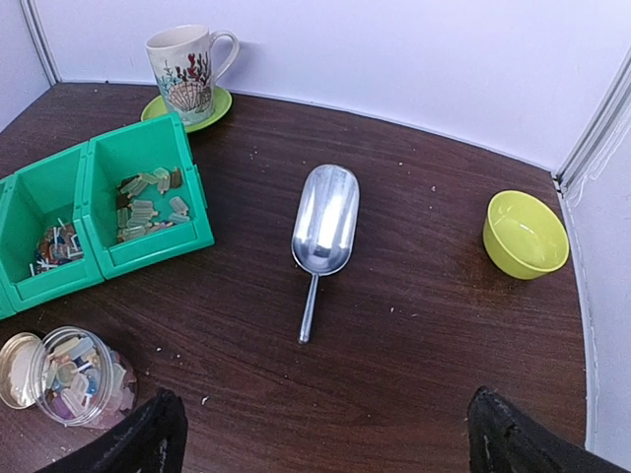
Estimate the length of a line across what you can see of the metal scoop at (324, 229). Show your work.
Real size ≈ 17.9 cm
Opposite edges: (305, 343), (335, 165)
Apparent size = √((335 - 305)² + (343 - 165)²) = 181 px
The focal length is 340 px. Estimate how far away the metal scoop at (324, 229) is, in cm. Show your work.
Depth = focal length · real size / apparent size = 340 · 17.9 / 181 = 33.6 cm
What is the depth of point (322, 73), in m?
0.495
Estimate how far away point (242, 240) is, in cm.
35.8
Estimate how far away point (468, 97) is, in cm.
45.6
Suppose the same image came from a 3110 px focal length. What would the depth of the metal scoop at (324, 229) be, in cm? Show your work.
Depth = focal length · real size / apparent size = 3110 · 17.9 / 181 = 307.6 cm
